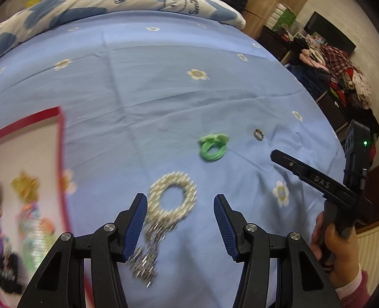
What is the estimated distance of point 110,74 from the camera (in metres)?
0.255

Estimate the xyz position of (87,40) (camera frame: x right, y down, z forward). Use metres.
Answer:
(-0.300, -0.348, 0.300)

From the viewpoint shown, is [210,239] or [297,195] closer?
[210,239]

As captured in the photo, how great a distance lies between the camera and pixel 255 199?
0.706 feet

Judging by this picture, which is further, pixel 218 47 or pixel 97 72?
pixel 218 47

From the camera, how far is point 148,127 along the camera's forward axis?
8.87 inches

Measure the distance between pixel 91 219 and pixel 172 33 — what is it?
59.5 centimetres

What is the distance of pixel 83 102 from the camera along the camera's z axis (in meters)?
0.210

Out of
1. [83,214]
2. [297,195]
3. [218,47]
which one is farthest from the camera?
[218,47]

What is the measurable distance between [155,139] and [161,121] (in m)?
0.034

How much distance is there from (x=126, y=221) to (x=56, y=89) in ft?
0.992

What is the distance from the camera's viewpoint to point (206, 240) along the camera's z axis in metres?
0.168

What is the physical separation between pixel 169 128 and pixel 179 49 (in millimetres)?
299

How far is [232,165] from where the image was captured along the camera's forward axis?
23.5cm

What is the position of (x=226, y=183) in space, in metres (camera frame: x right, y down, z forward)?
(0.052, 0.042, 0.215)

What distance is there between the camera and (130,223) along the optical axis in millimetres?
79

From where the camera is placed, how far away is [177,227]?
167mm
